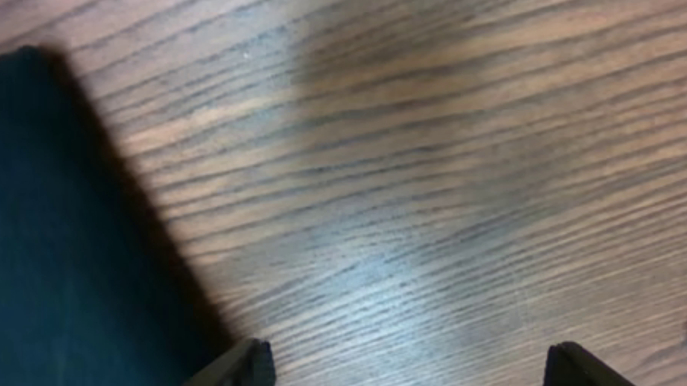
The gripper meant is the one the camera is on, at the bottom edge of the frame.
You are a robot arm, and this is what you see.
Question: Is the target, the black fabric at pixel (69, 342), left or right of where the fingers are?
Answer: Left!

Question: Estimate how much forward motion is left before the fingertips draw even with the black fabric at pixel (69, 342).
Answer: 2.0 in forward.

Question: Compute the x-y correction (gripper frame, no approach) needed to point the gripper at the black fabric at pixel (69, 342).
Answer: 4.3 in left / 1.6 in down.

